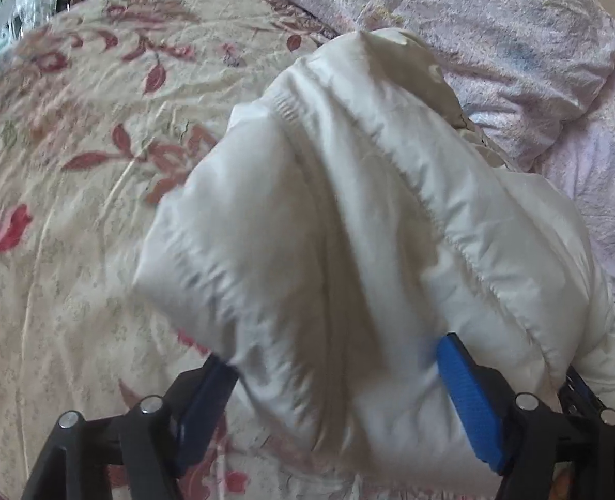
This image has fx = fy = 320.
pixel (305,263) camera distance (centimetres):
9.6
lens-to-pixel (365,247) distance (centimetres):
10.8
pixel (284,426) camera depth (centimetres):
9.7
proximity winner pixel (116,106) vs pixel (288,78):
pixel (288,78)
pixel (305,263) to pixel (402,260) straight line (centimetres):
3.7
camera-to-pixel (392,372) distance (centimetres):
11.1
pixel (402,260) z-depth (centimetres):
10.9
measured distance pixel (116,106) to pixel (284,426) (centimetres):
20.0
